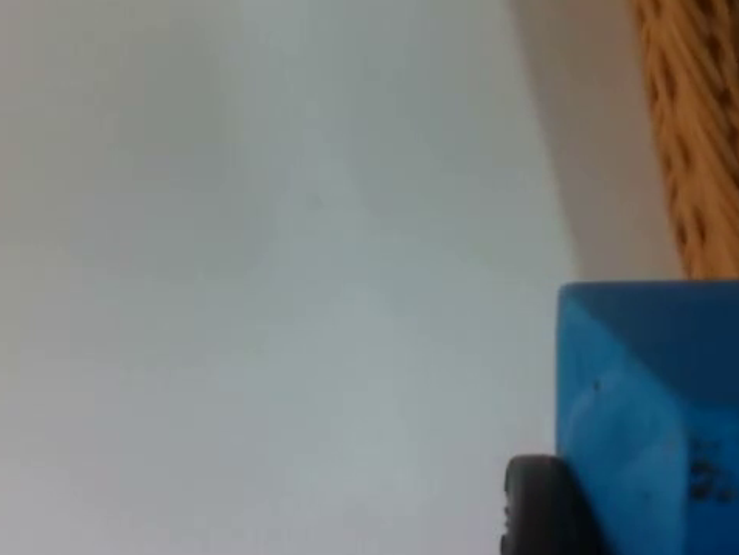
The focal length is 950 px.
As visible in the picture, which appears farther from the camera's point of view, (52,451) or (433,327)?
(433,327)

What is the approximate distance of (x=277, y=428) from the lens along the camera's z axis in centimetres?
28.0

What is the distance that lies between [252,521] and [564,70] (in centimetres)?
16.7

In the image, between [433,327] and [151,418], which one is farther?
[433,327]

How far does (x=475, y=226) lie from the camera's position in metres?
0.293

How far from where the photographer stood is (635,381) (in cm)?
8.7

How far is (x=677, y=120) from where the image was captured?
0.840ft

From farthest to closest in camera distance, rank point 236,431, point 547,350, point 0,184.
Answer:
point 547,350, point 236,431, point 0,184

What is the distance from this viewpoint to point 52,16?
0.257 m

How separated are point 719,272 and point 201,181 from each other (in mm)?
145

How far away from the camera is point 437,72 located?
0.286 meters

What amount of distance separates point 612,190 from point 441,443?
0.321 feet

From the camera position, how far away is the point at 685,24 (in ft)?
0.776

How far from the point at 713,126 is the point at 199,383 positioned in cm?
15.5

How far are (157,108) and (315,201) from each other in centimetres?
5.1

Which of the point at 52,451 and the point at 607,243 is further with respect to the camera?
the point at 607,243

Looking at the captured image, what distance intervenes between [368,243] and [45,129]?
95 millimetres

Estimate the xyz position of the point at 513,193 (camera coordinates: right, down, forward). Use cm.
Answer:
(4.5, -2.6, 29.6)

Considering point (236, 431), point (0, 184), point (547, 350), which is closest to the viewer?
point (0, 184)

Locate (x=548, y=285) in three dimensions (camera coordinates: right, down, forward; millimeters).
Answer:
(57, 2, 301)

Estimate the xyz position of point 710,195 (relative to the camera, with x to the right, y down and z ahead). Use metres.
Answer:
(0.088, -0.021, 0.244)

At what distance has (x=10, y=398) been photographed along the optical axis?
26.0 centimetres

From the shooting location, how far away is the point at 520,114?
0.967ft
